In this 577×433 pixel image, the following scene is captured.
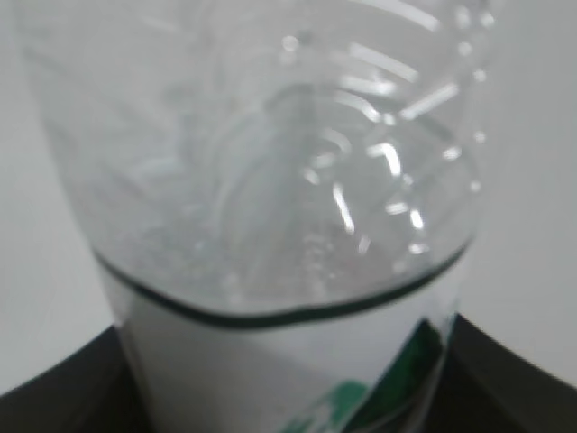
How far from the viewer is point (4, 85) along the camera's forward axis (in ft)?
0.92
